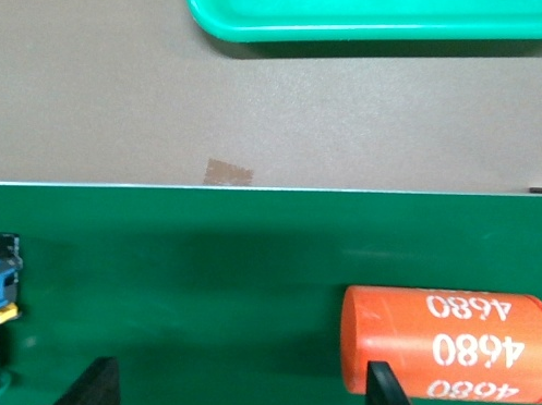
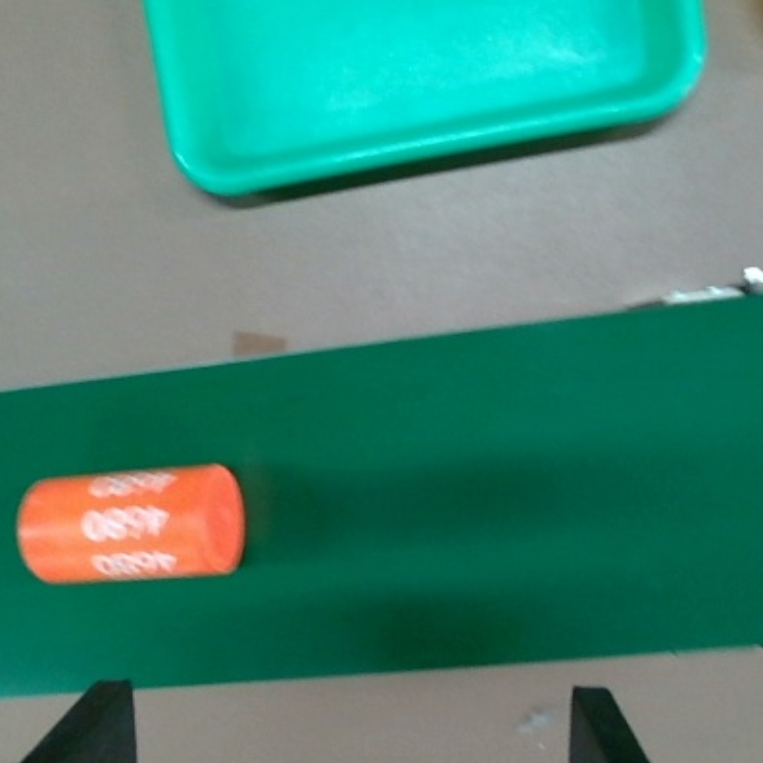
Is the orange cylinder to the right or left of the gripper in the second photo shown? left
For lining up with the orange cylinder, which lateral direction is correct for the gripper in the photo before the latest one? right
